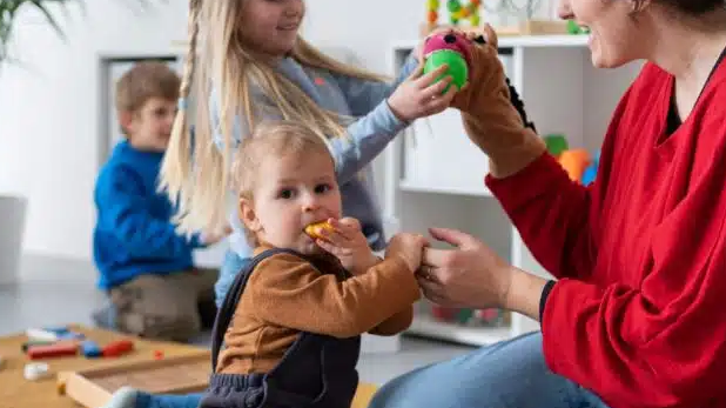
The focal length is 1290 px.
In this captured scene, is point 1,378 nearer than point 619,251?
No

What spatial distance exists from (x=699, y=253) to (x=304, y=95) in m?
0.94

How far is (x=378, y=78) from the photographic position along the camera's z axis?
236cm

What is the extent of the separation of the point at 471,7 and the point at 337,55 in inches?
25.4

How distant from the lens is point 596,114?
343 cm

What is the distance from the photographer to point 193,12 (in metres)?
2.28

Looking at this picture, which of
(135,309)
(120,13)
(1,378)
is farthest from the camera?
(120,13)

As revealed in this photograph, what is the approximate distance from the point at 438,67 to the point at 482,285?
14.4 inches

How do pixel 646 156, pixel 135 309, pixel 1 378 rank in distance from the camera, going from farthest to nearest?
pixel 135 309 → pixel 1 378 → pixel 646 156

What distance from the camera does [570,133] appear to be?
3.43 metres

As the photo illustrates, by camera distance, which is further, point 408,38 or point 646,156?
point 408,38

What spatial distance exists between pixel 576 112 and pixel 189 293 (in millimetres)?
1140

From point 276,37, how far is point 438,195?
1.43 m

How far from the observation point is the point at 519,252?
126 inches

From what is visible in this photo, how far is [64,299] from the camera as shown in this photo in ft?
13.1

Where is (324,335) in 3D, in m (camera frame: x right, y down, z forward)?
(-0.05, 0.18, 1.77)

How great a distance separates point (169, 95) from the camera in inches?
141

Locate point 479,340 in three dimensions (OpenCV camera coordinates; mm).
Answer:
(299, 349, 3315)

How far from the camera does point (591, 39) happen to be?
160 centimetres

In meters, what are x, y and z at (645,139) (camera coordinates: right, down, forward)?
(0.36, -0.08, 1.65)

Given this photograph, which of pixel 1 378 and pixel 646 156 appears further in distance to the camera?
pixel 1 378

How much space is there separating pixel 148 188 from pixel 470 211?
2.97 feet

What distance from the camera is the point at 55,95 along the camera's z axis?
4945 millimetres
